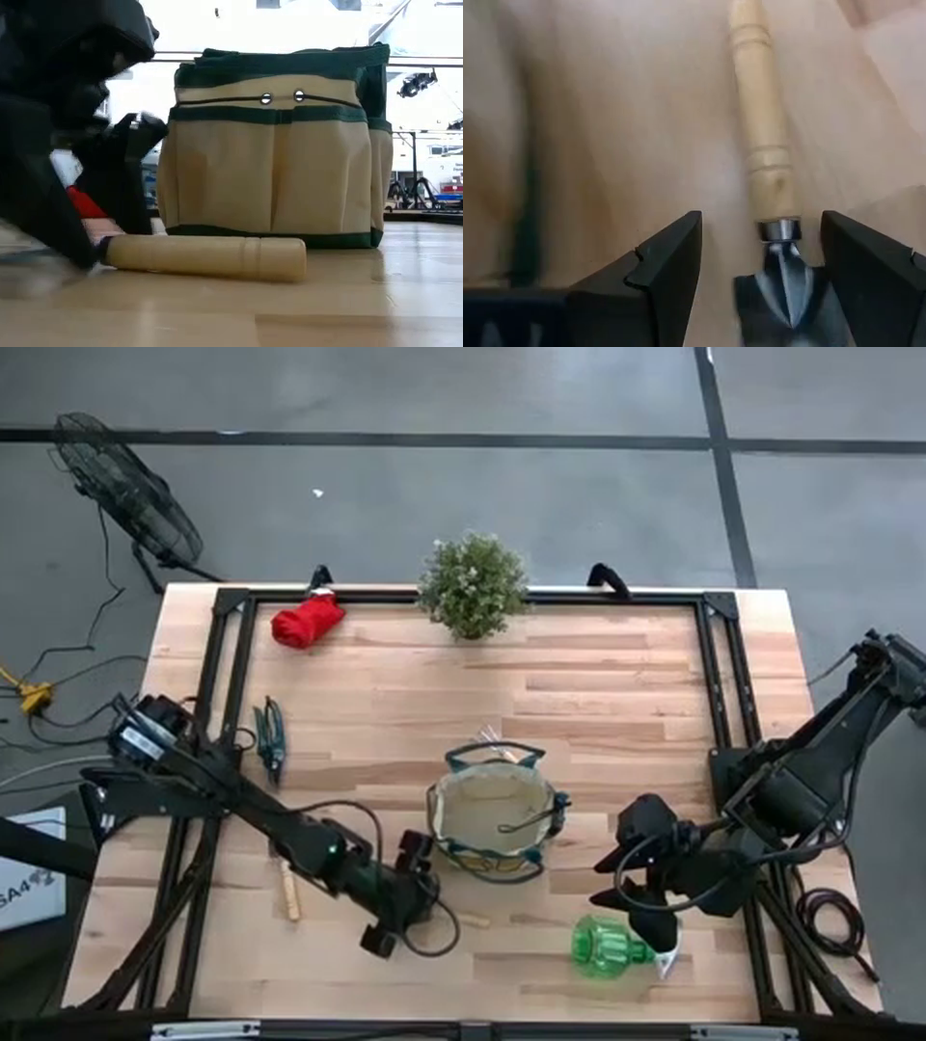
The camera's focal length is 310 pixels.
[request] How much reach is still needed along the approach axis to get level with the trowel located at (762,145)?
[reply] 0.009 meters
[request] Estimate the vertical offset, in the end effector's frame, from the end-effector axis to the trowel located at (762,145).
[reply] 0.028 meters up
